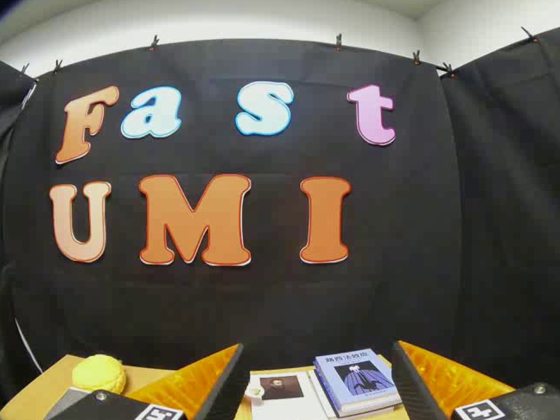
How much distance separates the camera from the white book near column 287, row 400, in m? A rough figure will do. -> 0.53 metres or so.
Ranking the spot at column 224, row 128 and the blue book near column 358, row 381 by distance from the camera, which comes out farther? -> That would be the spot at column 224, row 128.
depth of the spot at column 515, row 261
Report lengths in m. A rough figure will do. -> It's roughly 0.67 metres from the lens.
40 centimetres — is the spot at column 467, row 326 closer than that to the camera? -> No.
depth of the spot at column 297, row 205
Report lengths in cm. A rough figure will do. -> 90 centimetres or so.
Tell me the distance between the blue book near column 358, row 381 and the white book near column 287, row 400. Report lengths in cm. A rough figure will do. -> I'd say 18 centimetres.
